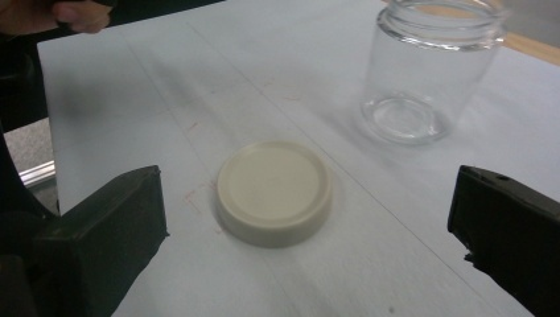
gripper opening for the lid	0.079 metres
the lid depth estimate	0.202 metres
